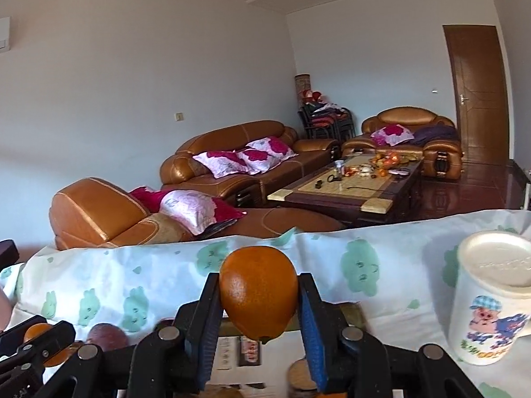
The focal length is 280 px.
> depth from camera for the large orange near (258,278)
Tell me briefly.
About 10.4 centimetres.
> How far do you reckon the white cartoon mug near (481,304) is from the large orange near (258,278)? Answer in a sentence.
It comes to 17.9 centimetres.
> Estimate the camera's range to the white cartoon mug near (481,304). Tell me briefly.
Looks like 14.6 centimetres.
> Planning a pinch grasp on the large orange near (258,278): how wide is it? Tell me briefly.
Something like 3.1 centimetres.
